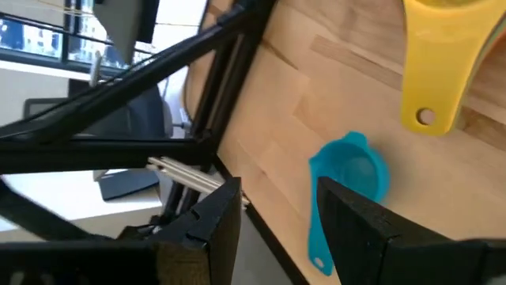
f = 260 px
Input: How far are the gripper fingertips from the light blue cup?
Output: Roughly 13.5 centimeters.
